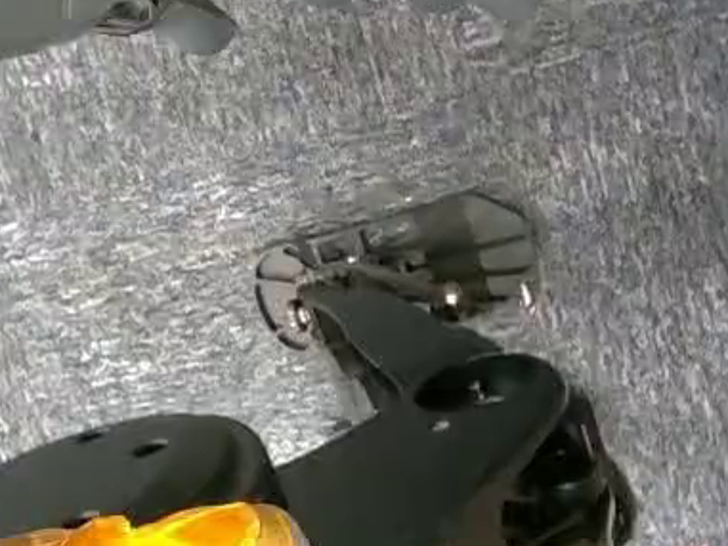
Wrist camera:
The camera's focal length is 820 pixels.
Operator: How far away does point (478, 115) sit from the point where this was shot? Give it in centimeters. Just the number.
Robot: 67
Operator: How far away does point (224, 340) sit from the point where this was shot? Give it in centimeters. Just the number.
Robot: 78
Operator: How far away does point (239, 273) sit from the point where this was shot? Give it in centimeters. Just the number.
Robot: 76
Operator: How far away does point (706, 535) sit from the point where this was shot? Give it in centimeters. Just the number.
Robot: 74
Operator: How far away does point (406, 81) sit from the point where this was shot? Give it in centimeters. Just the number.
Robot: 67
Operator: How far away does point (356, 176) sit from the point where this was shot? Give it in centimeters. Just the number.
Robot: 70
Operator: From this vantage point, how far off is point (138, 86)? Give it in centimeters. Just the number.
Robot: 72
